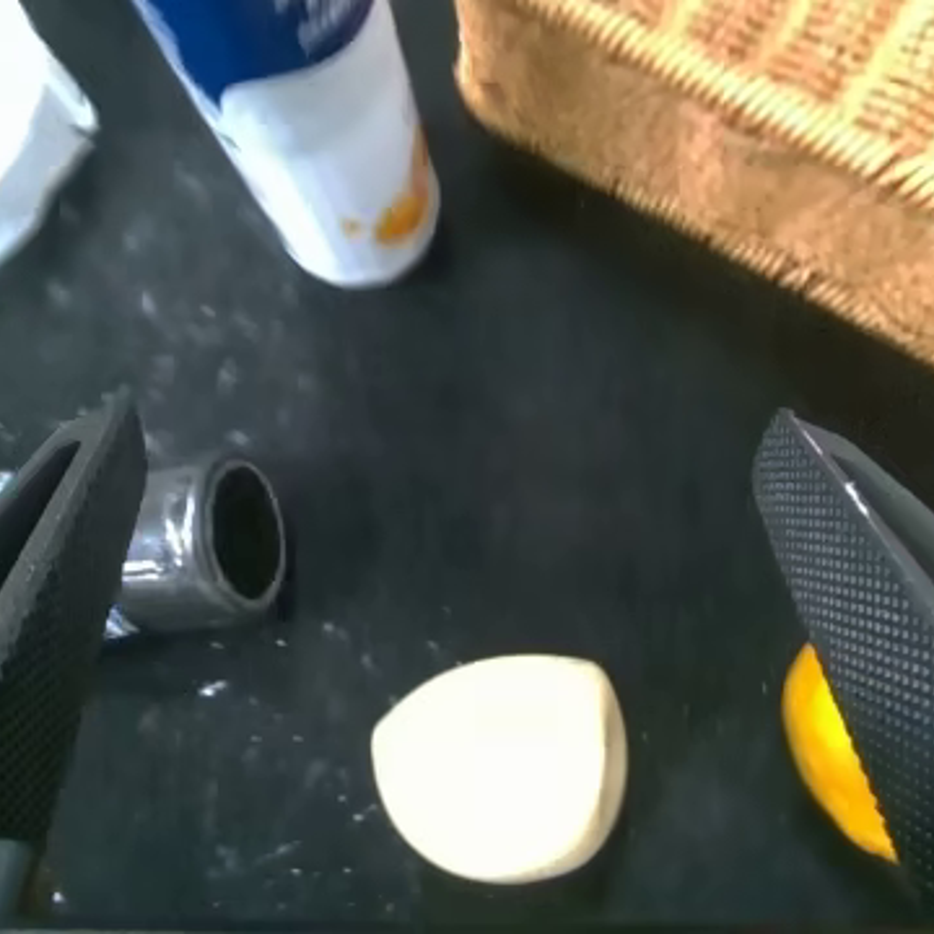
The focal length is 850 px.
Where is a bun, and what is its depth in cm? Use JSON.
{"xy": [502, 761], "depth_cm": 19.7}
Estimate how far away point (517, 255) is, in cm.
25.6
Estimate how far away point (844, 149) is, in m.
0.18
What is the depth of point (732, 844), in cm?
21.3
